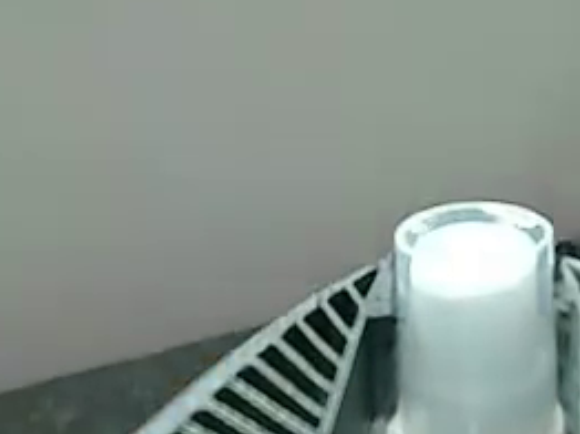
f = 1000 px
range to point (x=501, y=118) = 58.2 centimeters
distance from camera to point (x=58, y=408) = 52.3 centimeters
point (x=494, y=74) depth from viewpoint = 56.5 centimeters
